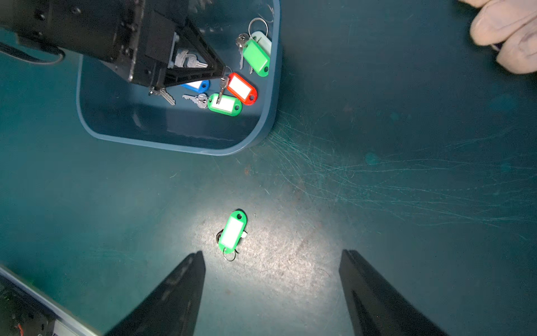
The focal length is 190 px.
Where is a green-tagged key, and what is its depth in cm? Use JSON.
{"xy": [230, 106], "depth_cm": 23.8}
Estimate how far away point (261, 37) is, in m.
0.230
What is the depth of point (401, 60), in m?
0.195
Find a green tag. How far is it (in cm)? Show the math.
Position in the image: (233, 230)
Edge pixels: (224, 254), (243, 212)
Apparent size = sqrt((243 - 224)**2 + (254 - 212)**2) = 46 px
Physical size ~ 5.5 cm
Distance from the camera = focal length * physical size / apparent size = 190 * 5.5 / 46 = 22.7 cm
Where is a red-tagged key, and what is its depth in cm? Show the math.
Position in the image: (239, 86)
Edge pixels: (228, 77), (255, 101)
Apparent size = sqrt((255 - 228)**2 + (101 - 77)**2) = 36 px
Physical size ~ 4.5 cm
Distance from the camera = focal length * physical size / apparent size = 190 * 4.5 / 36 = 23.8 cm
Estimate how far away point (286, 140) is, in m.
0.225
